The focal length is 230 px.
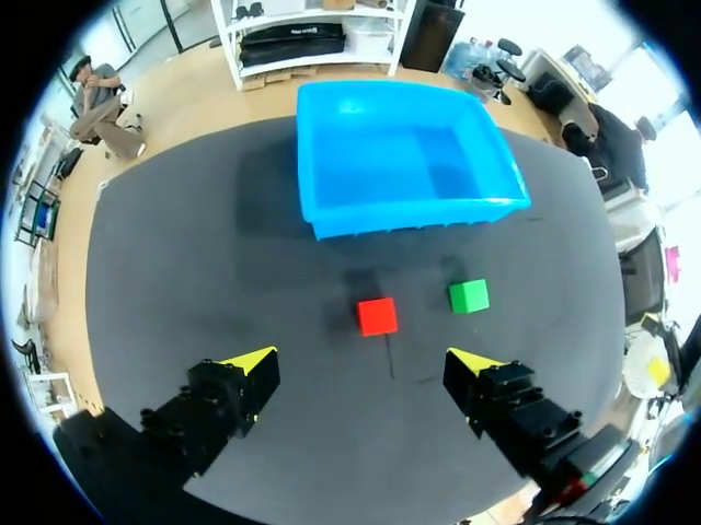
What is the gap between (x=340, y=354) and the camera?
0.681ft

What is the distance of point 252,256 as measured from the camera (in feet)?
0.711

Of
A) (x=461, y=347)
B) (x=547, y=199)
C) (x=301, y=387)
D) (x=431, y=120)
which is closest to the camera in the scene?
(x=301, y=387)

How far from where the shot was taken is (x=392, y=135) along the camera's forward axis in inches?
10.15

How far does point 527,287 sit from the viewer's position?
0.248 m

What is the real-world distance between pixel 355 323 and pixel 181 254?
209 millimetres

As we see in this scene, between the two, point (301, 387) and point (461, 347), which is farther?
point (461, 347)

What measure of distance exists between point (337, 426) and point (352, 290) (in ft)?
0.467

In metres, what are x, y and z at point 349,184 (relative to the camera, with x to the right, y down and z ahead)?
(-0.012, -0.090, 0.238)

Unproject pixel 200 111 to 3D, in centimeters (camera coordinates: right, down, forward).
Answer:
(-109.8, -107.7, 101.3)

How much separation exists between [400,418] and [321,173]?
0.277 meters

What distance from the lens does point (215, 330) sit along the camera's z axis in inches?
7.59

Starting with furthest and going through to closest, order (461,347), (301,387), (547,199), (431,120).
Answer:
(547,199), (431,120), (461,347), (301,387)

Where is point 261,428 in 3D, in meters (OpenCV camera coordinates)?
(-0.103, 0.166, 0.179)

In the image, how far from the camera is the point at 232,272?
0.685 ft

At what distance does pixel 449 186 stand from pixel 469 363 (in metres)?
0.235

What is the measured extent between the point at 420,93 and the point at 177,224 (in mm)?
328

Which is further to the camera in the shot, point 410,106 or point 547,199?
point 547,199

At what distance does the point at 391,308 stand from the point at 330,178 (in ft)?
0.495

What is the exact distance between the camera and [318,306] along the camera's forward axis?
0.706 feet

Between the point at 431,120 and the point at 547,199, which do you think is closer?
the point at 431,120

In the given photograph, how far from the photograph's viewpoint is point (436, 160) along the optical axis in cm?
26.0

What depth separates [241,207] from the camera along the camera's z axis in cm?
22.5
